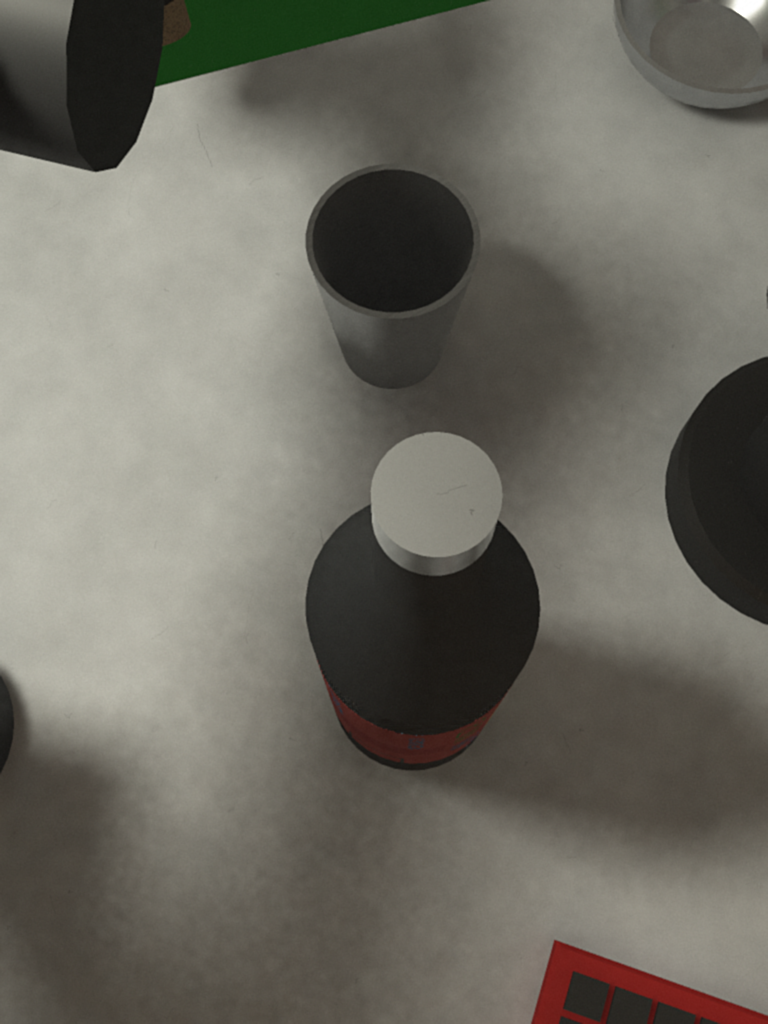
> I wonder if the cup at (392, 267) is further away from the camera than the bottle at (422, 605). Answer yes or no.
yes
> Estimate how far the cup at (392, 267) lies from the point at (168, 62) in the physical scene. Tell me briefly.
approx 113.4 cm
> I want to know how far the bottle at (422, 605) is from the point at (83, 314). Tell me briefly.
About 37.2 cm apart.
